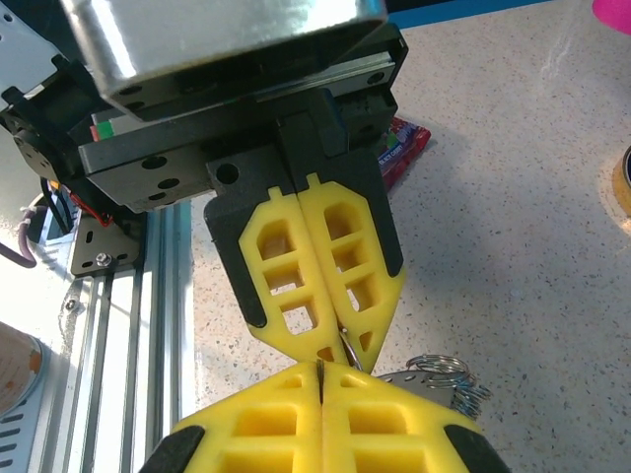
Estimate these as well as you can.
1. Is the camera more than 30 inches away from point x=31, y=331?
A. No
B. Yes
A.
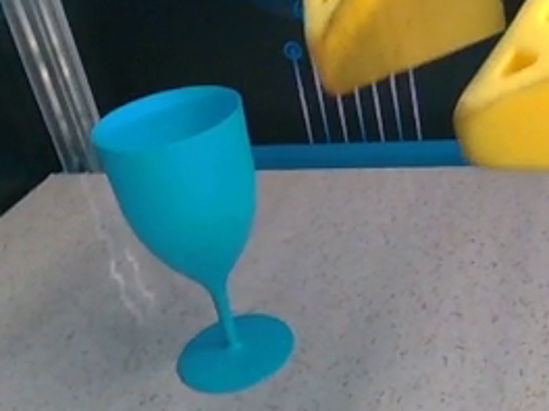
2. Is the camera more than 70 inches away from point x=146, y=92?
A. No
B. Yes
A.
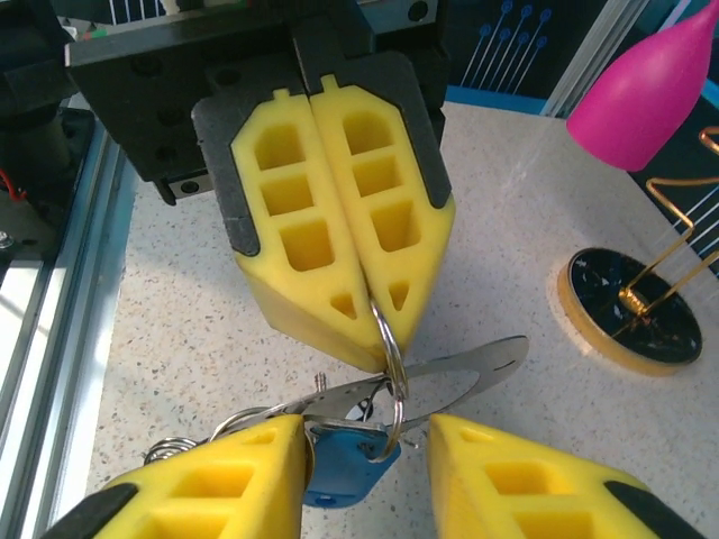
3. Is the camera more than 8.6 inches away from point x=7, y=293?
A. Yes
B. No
A.
